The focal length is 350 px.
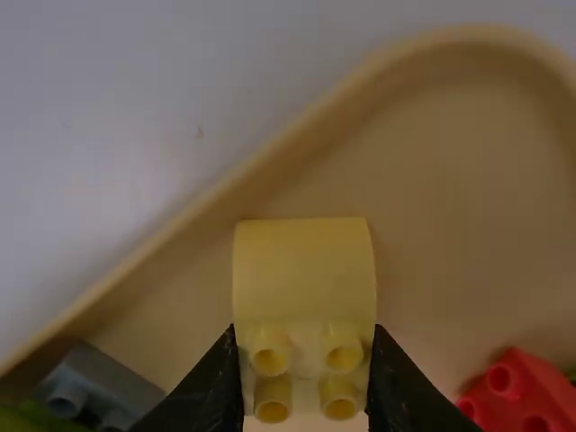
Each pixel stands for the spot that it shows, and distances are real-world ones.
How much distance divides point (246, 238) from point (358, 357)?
0.04m

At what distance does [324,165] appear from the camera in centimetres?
8.5

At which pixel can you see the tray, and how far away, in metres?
[243, 175], 0.085 metres

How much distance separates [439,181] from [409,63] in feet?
0.10

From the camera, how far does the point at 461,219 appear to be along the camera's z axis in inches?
3.62

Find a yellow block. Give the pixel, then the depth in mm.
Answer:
(304,270), 81 mm

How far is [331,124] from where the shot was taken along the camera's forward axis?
82 millimetres

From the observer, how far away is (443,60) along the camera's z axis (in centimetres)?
7.8

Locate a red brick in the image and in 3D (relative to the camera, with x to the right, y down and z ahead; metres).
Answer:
[520,393], at (0.063, 0.049, 0.098)

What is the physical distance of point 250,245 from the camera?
0.08 m

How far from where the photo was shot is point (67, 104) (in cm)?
8.0

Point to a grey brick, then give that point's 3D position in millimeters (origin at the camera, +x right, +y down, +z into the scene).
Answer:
[94,388], at (-55, 46, 96)

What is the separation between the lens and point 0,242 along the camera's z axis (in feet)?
0.30

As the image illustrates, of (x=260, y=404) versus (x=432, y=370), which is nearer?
(x=260, y=404)

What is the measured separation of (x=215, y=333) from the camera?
10.3 cm

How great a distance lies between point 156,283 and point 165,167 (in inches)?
1.26

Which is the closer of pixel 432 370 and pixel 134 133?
pixel 134 133

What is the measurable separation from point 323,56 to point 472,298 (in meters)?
0.08

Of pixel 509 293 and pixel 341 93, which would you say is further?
pixel 509 293

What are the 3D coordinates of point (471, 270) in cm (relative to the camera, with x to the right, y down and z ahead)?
(4.9, 1.4, 9.9)

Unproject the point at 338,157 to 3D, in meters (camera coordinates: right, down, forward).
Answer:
(0.010, -0.015, 0.085)
